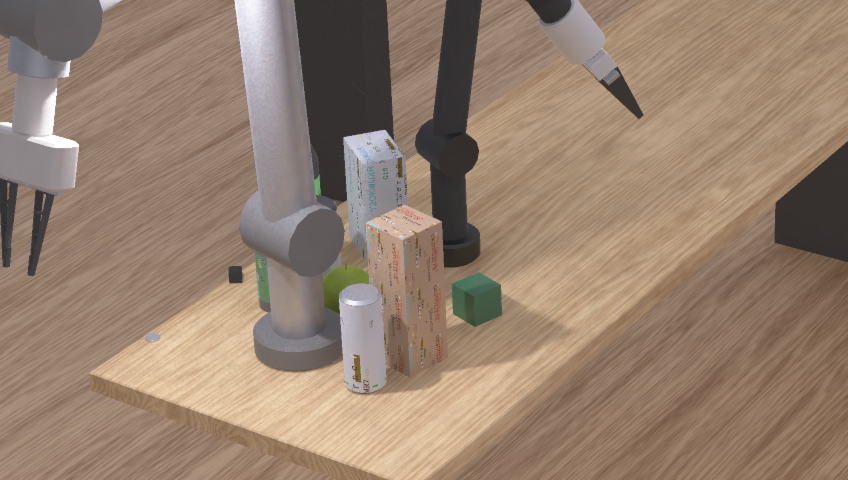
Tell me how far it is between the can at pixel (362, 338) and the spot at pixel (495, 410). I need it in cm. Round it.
About 19 centimeters apart.
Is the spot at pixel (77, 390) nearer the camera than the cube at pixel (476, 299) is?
Nope
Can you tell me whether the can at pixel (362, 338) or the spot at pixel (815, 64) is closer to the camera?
The can at pixel (362, 338) is closer to the camera.
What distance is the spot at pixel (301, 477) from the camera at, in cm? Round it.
420 centimeters or so.
